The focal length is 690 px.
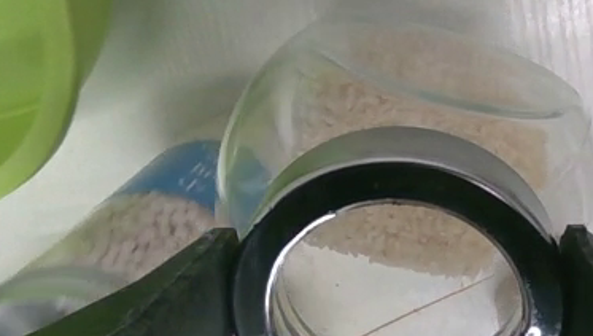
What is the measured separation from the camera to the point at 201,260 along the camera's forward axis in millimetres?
125

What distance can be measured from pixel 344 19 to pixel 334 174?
0.522ft

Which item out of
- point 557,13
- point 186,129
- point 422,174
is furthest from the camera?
point 186,129

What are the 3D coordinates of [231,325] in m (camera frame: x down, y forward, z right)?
(0.031, 0.139, -0.012)

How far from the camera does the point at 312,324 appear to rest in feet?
0.482

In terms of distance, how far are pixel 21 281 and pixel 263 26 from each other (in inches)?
5.92

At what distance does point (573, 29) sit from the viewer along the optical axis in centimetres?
25.5

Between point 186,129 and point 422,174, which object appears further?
point 186,129

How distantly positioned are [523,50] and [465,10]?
2.8 cm

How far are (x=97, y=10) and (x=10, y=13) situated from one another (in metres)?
0.064

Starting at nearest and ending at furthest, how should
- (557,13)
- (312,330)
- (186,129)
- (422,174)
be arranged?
(422,174) → (312,330) → (557,13) → (186,129)

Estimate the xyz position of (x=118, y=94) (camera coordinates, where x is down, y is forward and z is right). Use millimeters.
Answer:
(-31, 303, -73)

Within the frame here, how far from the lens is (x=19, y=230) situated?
0.336m

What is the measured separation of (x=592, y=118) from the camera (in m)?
0.265

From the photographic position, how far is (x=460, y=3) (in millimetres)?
261

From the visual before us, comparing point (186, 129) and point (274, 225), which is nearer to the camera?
point (274, 225)

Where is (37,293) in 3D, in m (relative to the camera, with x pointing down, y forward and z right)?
(0.027, 0.158, -0.054)

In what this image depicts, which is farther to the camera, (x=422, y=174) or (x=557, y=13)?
(x=557, y=13)

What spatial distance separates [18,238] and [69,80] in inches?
5.75

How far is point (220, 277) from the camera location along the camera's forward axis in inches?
5.23

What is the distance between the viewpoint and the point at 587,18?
0.828 ft

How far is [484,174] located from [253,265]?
4.7cm

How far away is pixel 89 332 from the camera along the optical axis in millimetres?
94
